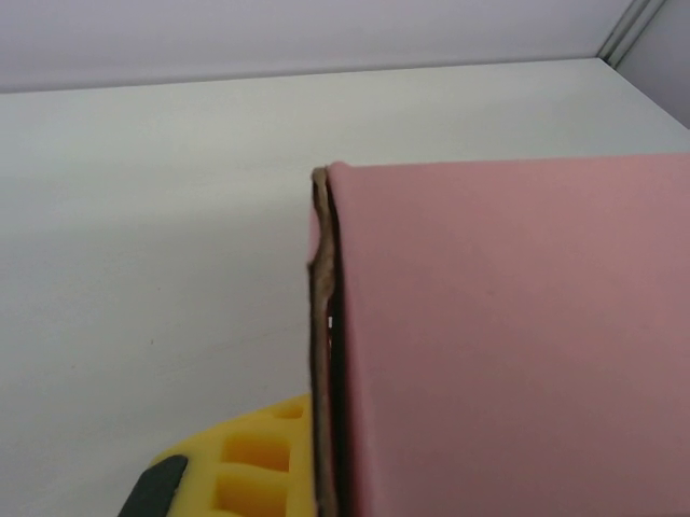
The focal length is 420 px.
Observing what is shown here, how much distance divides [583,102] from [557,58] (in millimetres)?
128

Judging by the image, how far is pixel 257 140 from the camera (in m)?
0.37

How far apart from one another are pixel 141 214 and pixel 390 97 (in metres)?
0.28

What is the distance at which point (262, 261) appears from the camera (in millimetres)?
297

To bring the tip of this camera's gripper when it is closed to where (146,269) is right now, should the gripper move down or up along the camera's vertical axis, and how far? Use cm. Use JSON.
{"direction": "up", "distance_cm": 2.7}

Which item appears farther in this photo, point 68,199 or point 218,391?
point 68,199

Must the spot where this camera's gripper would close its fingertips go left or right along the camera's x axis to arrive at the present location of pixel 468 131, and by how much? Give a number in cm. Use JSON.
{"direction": "right", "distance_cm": 13.0}

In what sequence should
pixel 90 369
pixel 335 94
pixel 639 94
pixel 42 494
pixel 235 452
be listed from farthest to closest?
pixel 639 94, pixel 335 94, pixel 90 369, pixel 42 494, pixel 235 452

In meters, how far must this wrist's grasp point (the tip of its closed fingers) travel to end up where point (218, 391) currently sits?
0.17

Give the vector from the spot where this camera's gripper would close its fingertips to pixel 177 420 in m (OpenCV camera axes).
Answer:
(-0.090, 0.053, 0.133)

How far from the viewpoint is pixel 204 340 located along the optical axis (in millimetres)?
255

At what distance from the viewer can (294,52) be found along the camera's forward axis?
454 millimetres

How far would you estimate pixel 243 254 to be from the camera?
0.30m

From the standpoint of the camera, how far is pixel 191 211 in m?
0.31

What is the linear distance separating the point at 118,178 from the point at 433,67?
0.41 metres

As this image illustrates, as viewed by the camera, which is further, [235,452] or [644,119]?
[644,119]

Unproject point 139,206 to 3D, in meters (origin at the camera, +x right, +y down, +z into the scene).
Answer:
(-0.147, -0.038, 0.306)

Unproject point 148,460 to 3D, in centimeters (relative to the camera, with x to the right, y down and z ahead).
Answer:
(-9.8, 10.2, 21.2)

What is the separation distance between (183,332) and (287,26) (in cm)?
33.4

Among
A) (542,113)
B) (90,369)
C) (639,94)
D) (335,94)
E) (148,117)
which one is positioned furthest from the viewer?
(639,94)

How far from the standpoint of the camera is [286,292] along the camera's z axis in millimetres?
286

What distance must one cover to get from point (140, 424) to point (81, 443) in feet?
0.09

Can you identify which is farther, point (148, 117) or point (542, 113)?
point (542, 113)

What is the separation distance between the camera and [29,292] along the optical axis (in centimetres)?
25.3

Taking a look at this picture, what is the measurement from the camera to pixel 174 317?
0.855 feet

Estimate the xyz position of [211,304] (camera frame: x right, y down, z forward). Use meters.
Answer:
(-0.083, 0.029, 0.270)

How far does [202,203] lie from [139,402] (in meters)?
0.15
